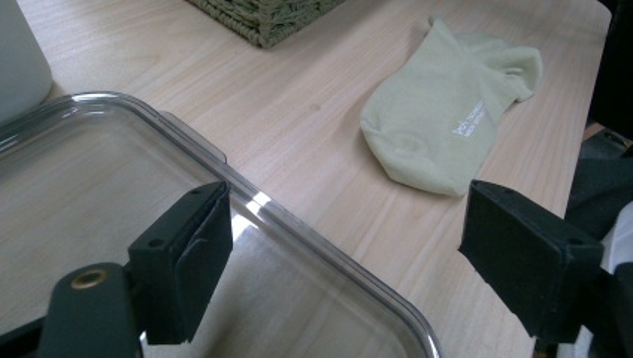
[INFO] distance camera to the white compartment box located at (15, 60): 12.9 centimeters.
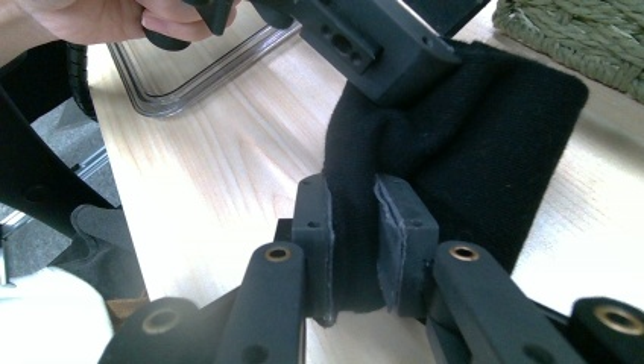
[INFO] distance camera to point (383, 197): 8.7 centimeters.
